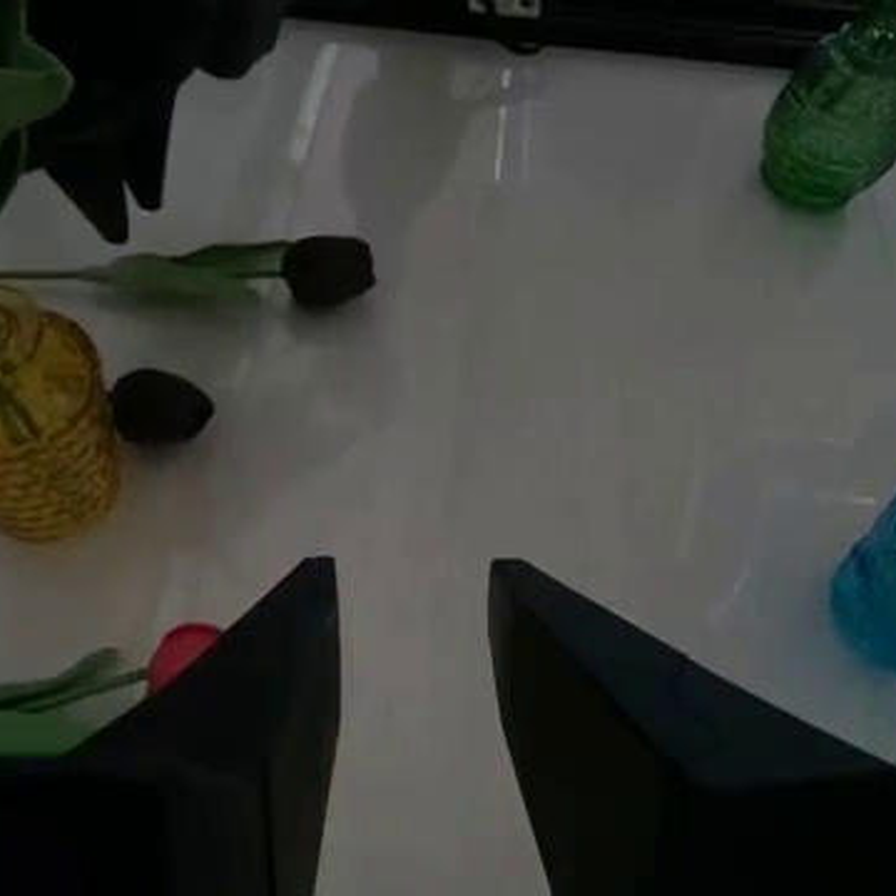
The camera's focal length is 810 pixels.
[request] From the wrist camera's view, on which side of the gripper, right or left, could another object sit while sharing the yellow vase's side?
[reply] Left.
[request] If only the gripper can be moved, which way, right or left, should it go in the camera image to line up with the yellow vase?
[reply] Left.
